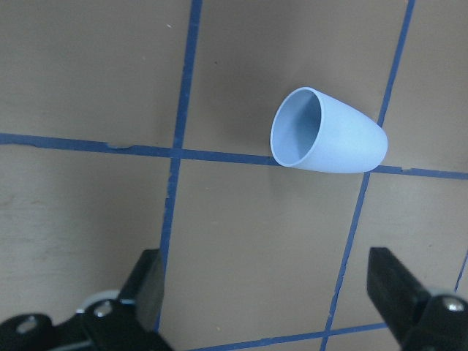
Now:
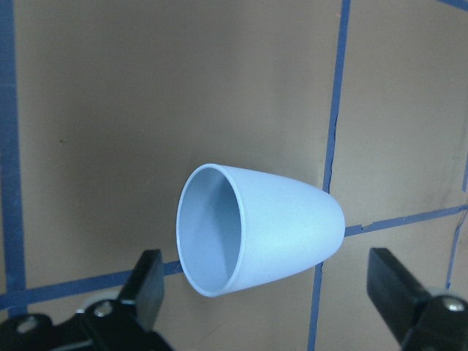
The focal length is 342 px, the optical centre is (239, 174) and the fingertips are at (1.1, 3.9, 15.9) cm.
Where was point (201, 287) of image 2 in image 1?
[281, 161]
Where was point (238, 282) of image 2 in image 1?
[310, 162]
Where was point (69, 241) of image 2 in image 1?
[209, 126]
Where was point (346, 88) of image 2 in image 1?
[405, 58]
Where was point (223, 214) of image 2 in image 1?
[304, 126]
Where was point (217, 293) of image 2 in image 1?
[292, 165]
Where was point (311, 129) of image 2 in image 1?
[373, 83]
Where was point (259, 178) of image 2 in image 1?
[337, 103]
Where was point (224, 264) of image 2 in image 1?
[298, 154]
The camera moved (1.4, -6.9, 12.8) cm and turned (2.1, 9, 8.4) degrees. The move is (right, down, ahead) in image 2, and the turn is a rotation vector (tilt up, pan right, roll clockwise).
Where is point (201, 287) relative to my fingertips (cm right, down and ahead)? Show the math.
Match in image 1: (281, 161)
Lens distortion: small
With the camera's turn undone = (281, 161) rotated by (-2.1, -9, -8.4) degrees = (226, 172)
Disparity in y = 172 - 287 = -115 px
Pixels from centre = 172 - 174 = -2 px
Depth = (focal length · move down - pixels from centre · move ahead) / disparity = (342 · (-6.9) - (-2) · 12.8) / (-115) = (-2359.8 - (-25.6)) / (-115) = -2334.2 / (-115) = 20.3 cm
Right of the camera = (x - centre x) · depth / focal length = (201 - 239) · 20.3 / 342 = -2.3 cm
Down from the camera = (y - centre y) · depth / focal length = (287 - 174) · 20.3 / 342 = 6.7 cm
Offset = (right, down, depth) - fingertips = (-2.3, 6.7, 20.3) - (1.1, 3.9, 15.9) = (-3.4, 2.8, 4.4) cm
Between the fingers? no
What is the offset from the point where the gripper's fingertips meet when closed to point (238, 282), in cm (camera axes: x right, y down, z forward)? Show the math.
Match in image 1: (310, 162)
Lens distortion: small
With the camera's turn undone = (310, 162) rotated by (-2.1, -9, -8.4) degrees = (254, 168)
Disparity in y = 168 - 282 = -114 px
Pixels from centre = 168 - 174 = -6 px
Depth = (focal length · move down - pixels from centre · move ahead) / disparity = (342 · (-6.9) - (-6) · 12.8) / (-114) = (-2359.8 - (-76.8)) / (-114) = -2283 / (-114) = 20.0 cm
Right of the camera = (x - centre x) · depth / focal length = (238 - 239) · 20.0 / 342 = -0.1 cm
Down from the camera = (y - centre y) · depth / focal length = (282 - 174) · 20.0 / 342 = 6.3 cm
Offset = (right, down, depth) - fingertips = (-0.1, 6.3, 20.0) - (1.1, 3.9, 15.9) = (-1.2, 2.4, 4.1) cm
Between the fingers? no
